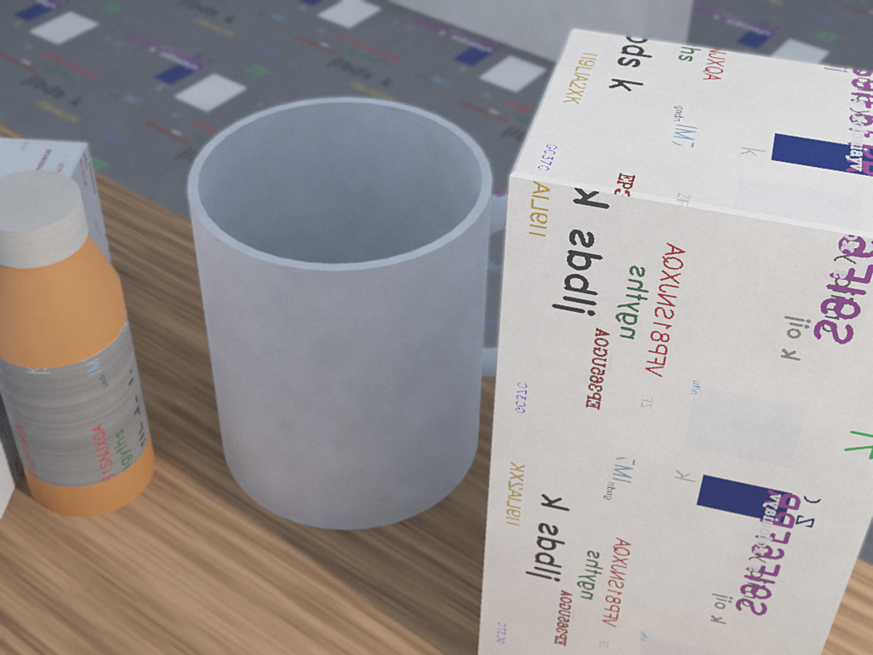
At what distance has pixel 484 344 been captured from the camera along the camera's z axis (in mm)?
1483

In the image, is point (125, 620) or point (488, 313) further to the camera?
point (488, 313)

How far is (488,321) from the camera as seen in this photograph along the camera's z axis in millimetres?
1514

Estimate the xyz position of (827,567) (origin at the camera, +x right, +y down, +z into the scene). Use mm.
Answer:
(94, 58, 301)

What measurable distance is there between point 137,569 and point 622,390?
19.0cm

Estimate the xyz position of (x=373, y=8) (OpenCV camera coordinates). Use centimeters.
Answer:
(-10.6, -53.9, 211.9)

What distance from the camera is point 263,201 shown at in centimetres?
41.9

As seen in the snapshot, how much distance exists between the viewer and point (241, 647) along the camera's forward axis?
37.8 centimetres

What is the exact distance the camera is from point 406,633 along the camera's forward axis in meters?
0.38

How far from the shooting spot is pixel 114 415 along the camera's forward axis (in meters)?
0.39

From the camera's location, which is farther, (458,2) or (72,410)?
(458,2)

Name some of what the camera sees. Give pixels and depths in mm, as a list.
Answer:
- mug [345,343]: 358 mm

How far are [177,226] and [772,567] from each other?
31.7 cm

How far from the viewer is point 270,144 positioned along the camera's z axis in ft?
1.34

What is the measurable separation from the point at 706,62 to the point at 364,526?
19.6 cm

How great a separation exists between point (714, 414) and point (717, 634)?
79 millimetres

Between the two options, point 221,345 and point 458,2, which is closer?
point 221,345

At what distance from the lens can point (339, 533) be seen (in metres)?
0.41
